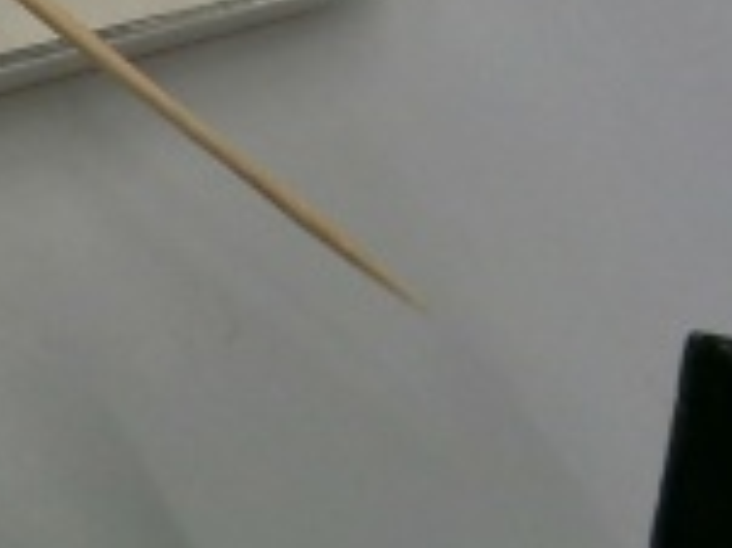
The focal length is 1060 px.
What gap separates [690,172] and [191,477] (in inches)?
5.96

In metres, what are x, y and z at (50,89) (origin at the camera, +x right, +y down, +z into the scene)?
(-0.053, -0.031, 0.171)

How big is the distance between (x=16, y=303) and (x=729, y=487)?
0.097 metres

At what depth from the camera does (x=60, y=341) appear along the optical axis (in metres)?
0.149

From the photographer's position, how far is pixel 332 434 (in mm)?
168

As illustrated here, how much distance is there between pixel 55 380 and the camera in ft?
0.477

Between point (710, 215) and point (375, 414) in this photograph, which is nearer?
point (375, 414)

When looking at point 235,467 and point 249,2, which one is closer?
point 235,467

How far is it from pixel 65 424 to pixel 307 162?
2.87 inches

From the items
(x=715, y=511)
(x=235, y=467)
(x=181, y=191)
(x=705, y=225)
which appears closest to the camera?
(x=715, y=511)

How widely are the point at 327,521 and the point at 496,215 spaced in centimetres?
7.9

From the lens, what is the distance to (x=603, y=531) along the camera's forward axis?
18.8 centimetres

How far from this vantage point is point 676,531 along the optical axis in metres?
0.101

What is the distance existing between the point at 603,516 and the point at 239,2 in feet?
0.348

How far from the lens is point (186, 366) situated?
0.159m

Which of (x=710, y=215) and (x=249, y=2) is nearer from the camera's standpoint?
(x=249, y=2)

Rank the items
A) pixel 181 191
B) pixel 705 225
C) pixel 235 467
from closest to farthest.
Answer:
pixel 235 467 → pixel 181 191 → pixel 705 225

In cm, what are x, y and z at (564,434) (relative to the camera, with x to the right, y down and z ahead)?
(3.3, 2.8, 19.5)

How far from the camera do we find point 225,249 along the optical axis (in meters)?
0.174

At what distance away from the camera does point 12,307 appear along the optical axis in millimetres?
147

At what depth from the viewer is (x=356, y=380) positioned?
17.5 cm

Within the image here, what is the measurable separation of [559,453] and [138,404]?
7.8 cm

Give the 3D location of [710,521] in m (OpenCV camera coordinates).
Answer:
(0.028, 0.021, 0.096)
